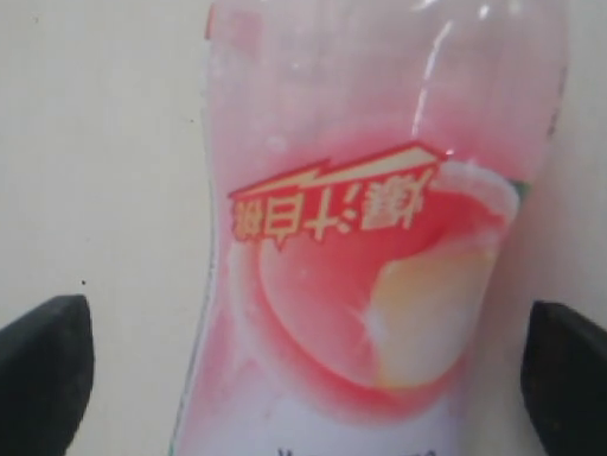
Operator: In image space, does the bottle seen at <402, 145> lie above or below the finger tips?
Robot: above
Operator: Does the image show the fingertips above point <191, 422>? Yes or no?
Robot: yes
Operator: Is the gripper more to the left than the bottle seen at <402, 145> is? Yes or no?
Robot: yes
